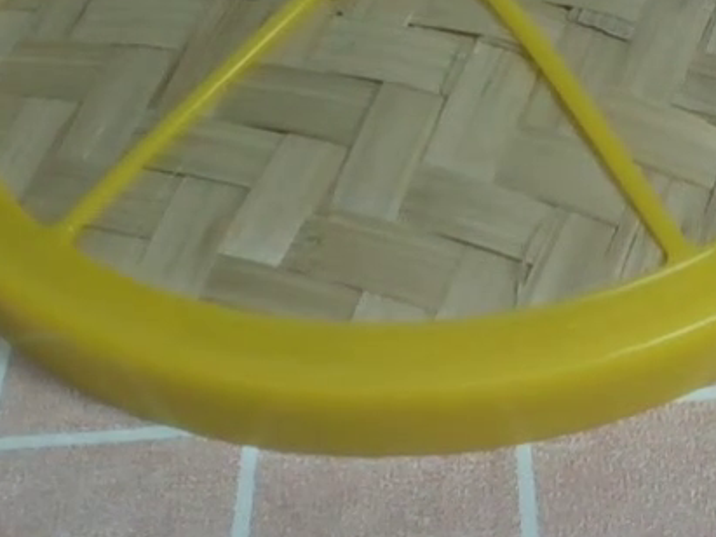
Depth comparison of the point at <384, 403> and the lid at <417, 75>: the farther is the lid at <417, 75>.
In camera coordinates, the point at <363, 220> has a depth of 11.7 inches.
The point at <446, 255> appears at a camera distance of 11.4 inches.
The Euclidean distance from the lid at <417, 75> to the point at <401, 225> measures 1.5 inches.
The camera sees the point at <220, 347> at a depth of 11.1 inches.
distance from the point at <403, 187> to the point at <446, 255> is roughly 0.7 inches
